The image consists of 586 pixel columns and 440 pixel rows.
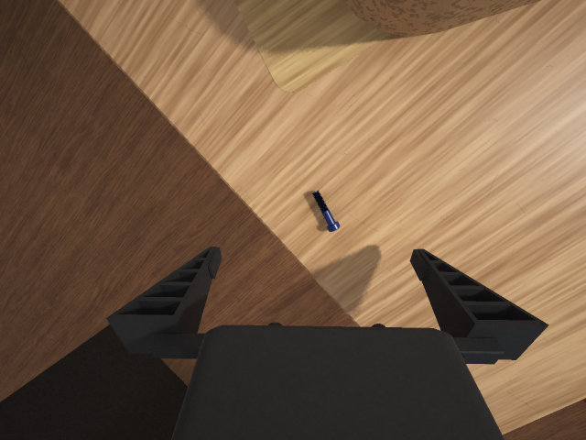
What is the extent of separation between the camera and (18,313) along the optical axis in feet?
4.267

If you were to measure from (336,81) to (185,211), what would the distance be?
38.35 inches

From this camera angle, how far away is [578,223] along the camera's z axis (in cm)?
13.9

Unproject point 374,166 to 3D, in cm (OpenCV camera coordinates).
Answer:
(4.7, -3.1, 15.0)

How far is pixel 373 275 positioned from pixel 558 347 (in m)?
0.114

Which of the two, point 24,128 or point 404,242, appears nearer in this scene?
point 404,242

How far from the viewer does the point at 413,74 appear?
137 millimetres

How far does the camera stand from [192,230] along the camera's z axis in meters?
1.025

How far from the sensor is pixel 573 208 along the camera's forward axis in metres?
0.138

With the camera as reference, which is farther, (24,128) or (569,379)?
(24,128)

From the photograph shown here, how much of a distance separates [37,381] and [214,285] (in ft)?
2.009

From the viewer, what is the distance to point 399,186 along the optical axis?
0.150 m

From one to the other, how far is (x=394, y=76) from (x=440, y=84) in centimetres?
2.4

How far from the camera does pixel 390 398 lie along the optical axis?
65 mm

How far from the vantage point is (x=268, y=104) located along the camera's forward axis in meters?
0.153

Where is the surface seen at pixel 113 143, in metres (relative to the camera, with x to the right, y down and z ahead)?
(-0.684, -0.292, 1.003)

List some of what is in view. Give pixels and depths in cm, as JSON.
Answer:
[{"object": "bolt", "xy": [326, 213], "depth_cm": 15.5}]

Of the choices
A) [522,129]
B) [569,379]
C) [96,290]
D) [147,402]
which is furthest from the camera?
[96,290]
